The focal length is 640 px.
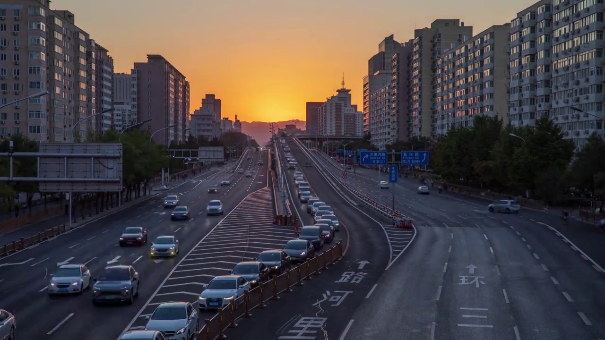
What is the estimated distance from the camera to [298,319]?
75.8 feet

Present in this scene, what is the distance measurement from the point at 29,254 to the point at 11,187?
15.0 m

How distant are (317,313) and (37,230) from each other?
39011 millimetres

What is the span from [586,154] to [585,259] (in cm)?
3263

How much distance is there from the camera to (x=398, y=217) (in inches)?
2261

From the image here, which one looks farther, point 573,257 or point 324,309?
point 573,257

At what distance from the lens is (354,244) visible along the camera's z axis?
4603cm

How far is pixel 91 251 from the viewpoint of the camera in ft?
136

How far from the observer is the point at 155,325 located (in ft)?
62.5

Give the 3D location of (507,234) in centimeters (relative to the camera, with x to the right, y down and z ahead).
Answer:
(1639, 515, 5116)

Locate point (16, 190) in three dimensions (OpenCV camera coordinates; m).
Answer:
(-27.99, 1.96, 62.69)

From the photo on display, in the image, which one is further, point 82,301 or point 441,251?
point 441,251

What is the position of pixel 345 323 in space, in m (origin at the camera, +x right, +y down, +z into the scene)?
(1.52, 5.40, 22.56)

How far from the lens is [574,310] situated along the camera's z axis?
24.8 m

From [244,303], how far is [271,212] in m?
46.4

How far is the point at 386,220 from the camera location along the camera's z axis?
62812 millimetres

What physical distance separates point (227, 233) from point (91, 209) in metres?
29.0

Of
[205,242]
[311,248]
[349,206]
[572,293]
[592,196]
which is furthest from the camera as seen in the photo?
[349,206]

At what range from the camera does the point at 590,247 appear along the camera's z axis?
145 feet

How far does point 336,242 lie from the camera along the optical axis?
47812 millimetres

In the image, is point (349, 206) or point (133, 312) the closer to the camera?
point (133, 312)

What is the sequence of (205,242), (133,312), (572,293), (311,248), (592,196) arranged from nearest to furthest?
(133,312)
(572,293)
(311,248)
(205,242)
(592,196)

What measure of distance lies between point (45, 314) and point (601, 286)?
24466mm
